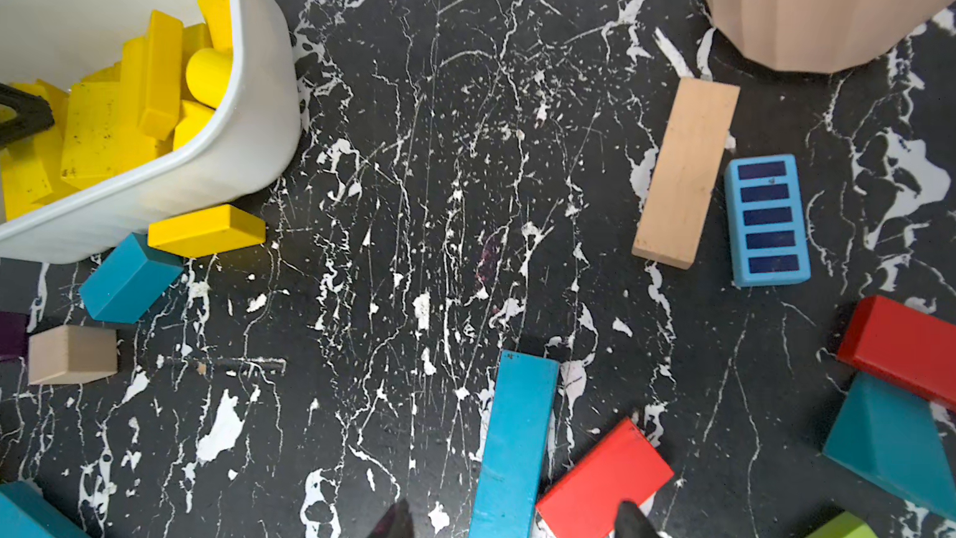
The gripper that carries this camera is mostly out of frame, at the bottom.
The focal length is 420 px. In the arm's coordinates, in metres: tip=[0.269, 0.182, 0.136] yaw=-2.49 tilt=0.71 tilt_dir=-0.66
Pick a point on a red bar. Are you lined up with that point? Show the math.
Red bar: at (940, 360)
Spot straight below the gripper: (569, 446)
Gap right in the picture ≈ 0.158 m
Gap up in the picture ≈ 0.038 m
Picture right, in the arm's axes = (cos(yaw), sin(yaw)) = (cos(-2.49), sin(-2.49)) = (-0.795, -0.606)
Picture up, in the arm's axes = (-sin(yaw), cos(yaw)) = (0.606, -0.795)
Move = gap right · picture right + gap up · picture up = 0.158 · (-0.795, -0.606) + 0.038 · (0.606, -0.795) = (-0.103, -0.126) m
Goal = tip + move = (0.269, 0.182) + (-0.103, -0.126) = (0.166, 0.056) m
Distance to move = √((-0.103)² + (-0.126)²) = 0.163 m
Lined up (within 0.02 m)? 0.163 ≥ 0.02, so no
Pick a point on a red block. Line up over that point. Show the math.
Red block: at (599, 487)
Spot straight below the gripper: (569, 446)
Gap right in the picture ≈ 0.015 m
Gap up in the picture ≈ -0.014 m
Picture right, in the arm's axes = (cos(yaw), sin(yaw)) = (cos(-2.49), sin(-2.49)) = (-0.795, -0.606)
Picture up, in the arm's axes = (-sin(yaw), cos(yaw)) = (0.606, -0.795)
Move = gap right · picture right + gap up · picture up = 0.015 · (-0.795, -0.606) + (-0.014) · (0.606, -0.795) = (-0.020, 0.002) m
Goal = tip + move = (0.269, 0.182) + (-0.020, 0.002) = (0.249, 0.184) m
Distance to move = √((-0.020)² + 0.002²) = 0.02010 m
Lined up already (within 0.02 m)? 0.02010 ≥ 0.02, so no
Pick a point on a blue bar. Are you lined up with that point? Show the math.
Blue bar: at (513, 455)
Spot straight below the gripper: (569, 446)
Gap right in the picture ≈ -0.025 m
Gap up in the picture ≈ -0.003 m
Picture right, in the arm's axes = (cos(yaw), sin(yaw)) = (cos(-2.49), sin(-2.49)) = (-0.795, -0.606)
Picture up, in the arm's axes = (-sin(yaw), cos(yaw)) = (0.606, -0.795)
Move = gap right · picture right + gap up · picture up = -0.025 · (-0.795, -0.606) + (-0.003) · (0.606, -0.795) = (0.018, 0.018) m
Goal = tip + move = (0.269, 0.182) + (0.018, 0.018) = (0.287, 0.200) m
Distance to move = √(0.018² + 0.018²) = 0.025 m
Lined up (within 0.02 m)? 0.025 ≥ 0.02, so no
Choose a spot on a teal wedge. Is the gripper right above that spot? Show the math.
Teal wedge: at (891, 449)
Spot straight below the gripper: (569, 446)
Gap right in the picture ≈ 0.128 m
Gap up in the picture ≈ 0.007 m
Picture right, in the arm's axes = (cos(yaw), sin(yaw)) = (cos(-2.49), sin(-2.49)) = (-0.795, -0.606)
Picture up, in the arm's axes = (-sin(yaw), cos(yaw)) = (0.606, -0.795)
Move = gap right · picture right + gap up · picture up = 0.128 · (-0.795, -0.606) + 0.007 · (0.606, -0.795) = (-0.098, -0.083) m
Goal = tip + move = (0.269, 0.182) + (-0.098, -0.083) = (0.171, 0.099) m
Distance to move = √((-0.098)² + (-0.083)²) = 0.128 m
Lined up (within 0.02 m)? 0.128 ≥ 0.02, so no
